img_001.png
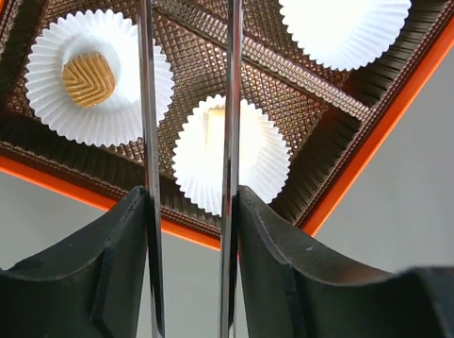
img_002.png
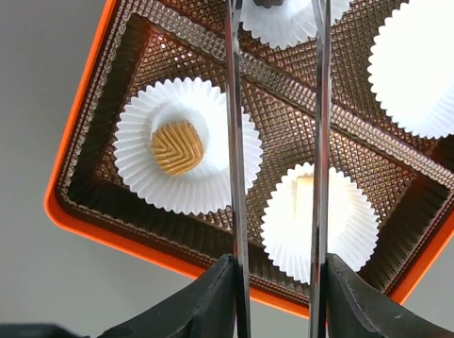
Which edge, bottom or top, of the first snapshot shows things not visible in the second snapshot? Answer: bottom
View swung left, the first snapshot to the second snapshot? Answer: yes
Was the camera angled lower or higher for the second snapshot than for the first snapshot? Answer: higher
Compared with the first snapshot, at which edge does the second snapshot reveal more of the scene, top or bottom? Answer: top
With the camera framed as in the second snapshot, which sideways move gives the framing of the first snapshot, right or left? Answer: right
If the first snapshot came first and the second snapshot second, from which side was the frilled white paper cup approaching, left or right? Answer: left
